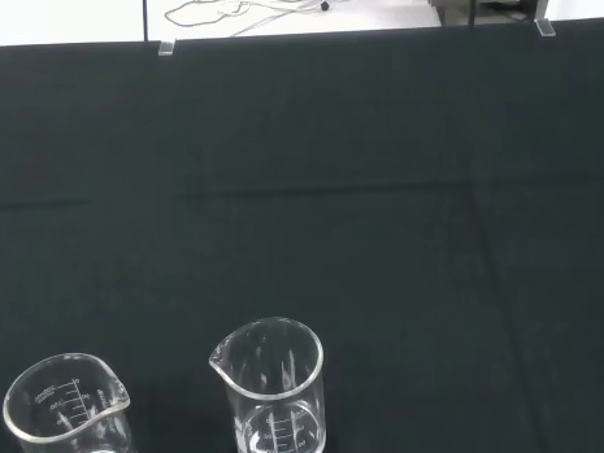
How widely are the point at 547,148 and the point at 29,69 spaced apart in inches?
24.88

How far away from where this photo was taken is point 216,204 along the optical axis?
79.0 cm

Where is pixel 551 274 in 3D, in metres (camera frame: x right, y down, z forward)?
(0.220, 0.043, 0.692)

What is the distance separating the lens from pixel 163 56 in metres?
1.019

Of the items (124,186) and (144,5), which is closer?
(124,186)

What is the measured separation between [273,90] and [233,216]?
0.234 metres

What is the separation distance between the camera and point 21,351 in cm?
65.9

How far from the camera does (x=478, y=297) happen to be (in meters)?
0.675

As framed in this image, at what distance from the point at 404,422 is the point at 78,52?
2.251 ft

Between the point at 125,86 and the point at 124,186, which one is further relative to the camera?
the point at 125,86

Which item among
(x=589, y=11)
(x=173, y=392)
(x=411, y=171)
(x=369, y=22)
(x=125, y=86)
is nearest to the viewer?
(x=173, y=392)

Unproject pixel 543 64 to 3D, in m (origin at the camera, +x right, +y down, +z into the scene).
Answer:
(0.298, -0.201, 0.967)

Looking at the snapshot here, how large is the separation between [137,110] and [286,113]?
172mm

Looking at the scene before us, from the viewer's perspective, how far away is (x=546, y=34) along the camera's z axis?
40.29 inches

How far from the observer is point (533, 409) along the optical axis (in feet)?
1.925

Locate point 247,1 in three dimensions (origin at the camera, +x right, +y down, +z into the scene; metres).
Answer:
(-0.186, -0.772, 2.735)

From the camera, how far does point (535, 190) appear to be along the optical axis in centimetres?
78.2

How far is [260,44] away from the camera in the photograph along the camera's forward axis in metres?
1.036

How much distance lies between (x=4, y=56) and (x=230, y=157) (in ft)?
1.256

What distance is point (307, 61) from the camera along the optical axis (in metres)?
0.996

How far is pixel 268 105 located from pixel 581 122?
0.354m

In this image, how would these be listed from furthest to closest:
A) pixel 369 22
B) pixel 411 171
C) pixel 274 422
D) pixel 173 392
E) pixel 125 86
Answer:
1. pixel 369 22
2. pixel 125 86
3. pixel 411 171
4. pixel 173 392
5. pixel 274 422

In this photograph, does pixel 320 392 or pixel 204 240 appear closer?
pixel 320 392
